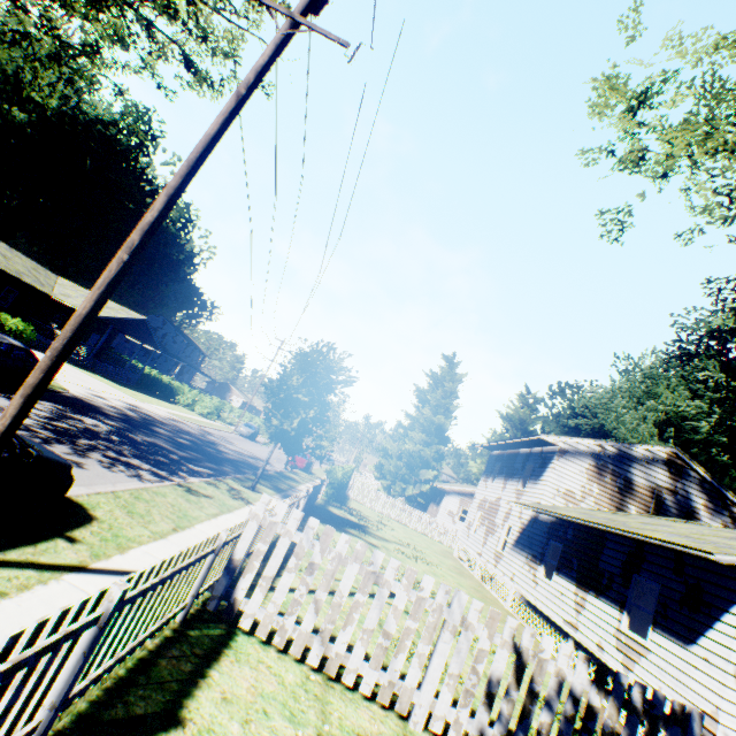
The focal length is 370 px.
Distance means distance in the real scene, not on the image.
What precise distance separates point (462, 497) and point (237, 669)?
3853 centimetres

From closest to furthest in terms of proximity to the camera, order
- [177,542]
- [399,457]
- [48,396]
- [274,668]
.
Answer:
[274,668]
[177,542]
[48,396]
[399,457]

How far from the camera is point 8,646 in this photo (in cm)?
221

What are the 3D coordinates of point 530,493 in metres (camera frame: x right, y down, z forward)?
(8.52, 6.59, 19.27)

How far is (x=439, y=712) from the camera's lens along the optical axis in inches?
213

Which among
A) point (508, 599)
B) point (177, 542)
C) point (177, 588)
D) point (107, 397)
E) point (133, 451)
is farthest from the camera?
point (107, 397)

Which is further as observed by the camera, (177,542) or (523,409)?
(523,409)

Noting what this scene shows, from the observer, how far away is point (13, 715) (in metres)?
2.56

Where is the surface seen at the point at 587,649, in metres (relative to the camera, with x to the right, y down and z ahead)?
(6.83, 8.77, 11.48)

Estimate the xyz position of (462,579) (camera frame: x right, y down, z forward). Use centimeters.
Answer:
(495, 1100, 1919)

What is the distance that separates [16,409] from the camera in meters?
4.37

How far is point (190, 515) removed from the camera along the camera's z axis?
9234 mm

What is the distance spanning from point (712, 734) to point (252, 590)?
974 cm

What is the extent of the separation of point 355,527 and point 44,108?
2425 inches

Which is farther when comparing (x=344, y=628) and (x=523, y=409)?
(x=523, y=409)

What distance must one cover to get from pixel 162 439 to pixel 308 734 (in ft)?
53.3

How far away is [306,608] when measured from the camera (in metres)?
7.50

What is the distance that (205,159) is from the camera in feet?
17.8

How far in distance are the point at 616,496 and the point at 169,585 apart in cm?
2037

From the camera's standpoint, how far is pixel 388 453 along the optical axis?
5881cm

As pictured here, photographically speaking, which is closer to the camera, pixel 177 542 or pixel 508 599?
pixel 177 542

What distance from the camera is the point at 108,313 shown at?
33.3 metres

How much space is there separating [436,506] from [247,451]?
22.8 metres
